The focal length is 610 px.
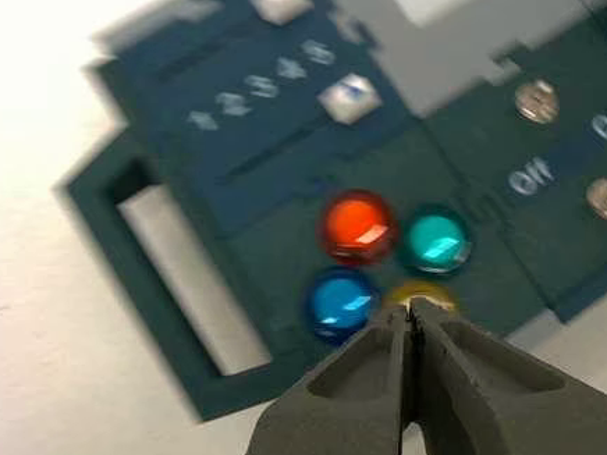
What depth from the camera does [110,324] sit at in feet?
1.12

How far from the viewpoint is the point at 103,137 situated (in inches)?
14.11

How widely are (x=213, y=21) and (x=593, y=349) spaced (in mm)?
257

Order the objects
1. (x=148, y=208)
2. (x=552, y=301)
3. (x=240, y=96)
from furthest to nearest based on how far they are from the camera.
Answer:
(x=148, y=208), (x=240, y=96), (x=552, y=301)

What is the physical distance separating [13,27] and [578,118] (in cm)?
32.2

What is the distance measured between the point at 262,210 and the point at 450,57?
4.34 inches

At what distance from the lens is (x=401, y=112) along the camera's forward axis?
26.6 centimetres

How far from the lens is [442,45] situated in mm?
271

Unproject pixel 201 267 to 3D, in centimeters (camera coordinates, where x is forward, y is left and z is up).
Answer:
(32.1, 5.2, -2.1)

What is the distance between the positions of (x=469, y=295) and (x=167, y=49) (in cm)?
17.2

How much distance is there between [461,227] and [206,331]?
0.472 feet

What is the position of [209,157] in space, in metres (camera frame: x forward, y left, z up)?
(0.267, 0.040, 0.030)

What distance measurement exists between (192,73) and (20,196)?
14.5 cm

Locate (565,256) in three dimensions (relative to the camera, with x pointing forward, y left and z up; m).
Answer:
(0.250, -0.114, -0.013)

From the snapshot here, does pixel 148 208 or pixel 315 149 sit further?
pixel 148 208

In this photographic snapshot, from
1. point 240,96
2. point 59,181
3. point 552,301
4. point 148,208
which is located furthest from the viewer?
point 59,181

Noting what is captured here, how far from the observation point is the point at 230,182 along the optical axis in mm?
265

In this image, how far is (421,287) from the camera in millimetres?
249

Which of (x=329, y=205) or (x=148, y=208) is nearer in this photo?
(x=329, y=205)

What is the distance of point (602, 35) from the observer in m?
0.27

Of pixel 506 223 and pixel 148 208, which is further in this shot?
pixel 148 208

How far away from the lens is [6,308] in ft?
1.14

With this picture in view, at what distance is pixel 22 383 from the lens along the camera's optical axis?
1.111ft
